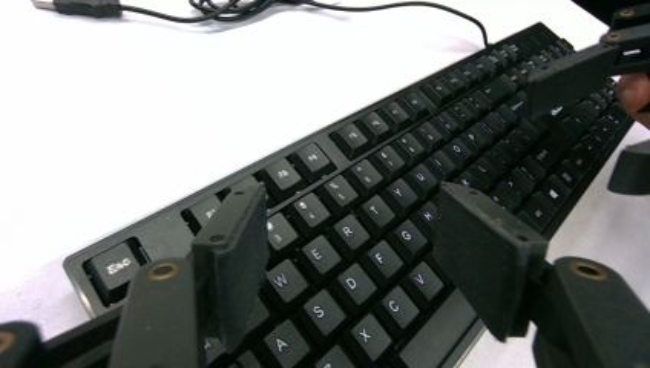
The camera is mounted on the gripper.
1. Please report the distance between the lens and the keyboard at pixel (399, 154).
19.0 centimeters
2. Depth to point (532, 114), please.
17.1 centimeters
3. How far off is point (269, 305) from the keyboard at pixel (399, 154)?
10.9 centimeters
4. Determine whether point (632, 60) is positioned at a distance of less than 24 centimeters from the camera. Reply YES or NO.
YES
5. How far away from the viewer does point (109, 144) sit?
16.7 centimeters
